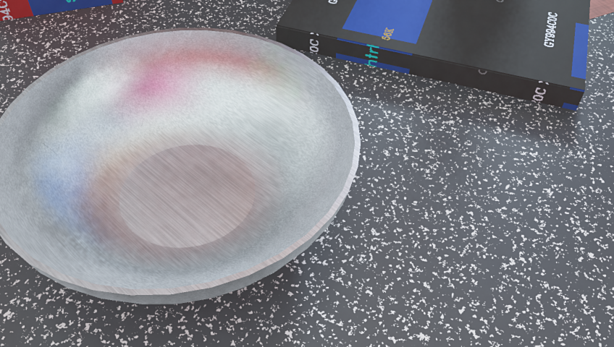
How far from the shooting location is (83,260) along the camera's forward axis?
1.037 ft

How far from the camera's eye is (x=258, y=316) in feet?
1.030

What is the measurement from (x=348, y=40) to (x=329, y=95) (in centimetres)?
9.6

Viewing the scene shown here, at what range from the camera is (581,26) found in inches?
18.05

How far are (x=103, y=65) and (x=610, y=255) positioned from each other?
319 mm

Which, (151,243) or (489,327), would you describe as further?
(151,243)

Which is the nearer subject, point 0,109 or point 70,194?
point 70,194

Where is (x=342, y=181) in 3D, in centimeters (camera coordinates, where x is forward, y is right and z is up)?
(32.6, 1.9, -0.4)

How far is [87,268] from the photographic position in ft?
1.019

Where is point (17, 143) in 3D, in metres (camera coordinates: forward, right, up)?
(0.342, -0.160, 0.017)

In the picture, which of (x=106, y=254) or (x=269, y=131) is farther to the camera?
(x=269, y=131)

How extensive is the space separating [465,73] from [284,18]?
0.139 meters

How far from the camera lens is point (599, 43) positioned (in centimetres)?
47.5

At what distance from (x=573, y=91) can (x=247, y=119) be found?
0.218m

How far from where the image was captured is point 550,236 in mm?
350

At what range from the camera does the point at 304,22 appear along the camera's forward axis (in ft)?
1.501

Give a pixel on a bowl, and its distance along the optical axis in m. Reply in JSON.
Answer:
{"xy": [174, 164], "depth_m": 0.378}

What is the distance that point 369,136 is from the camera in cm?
40.2
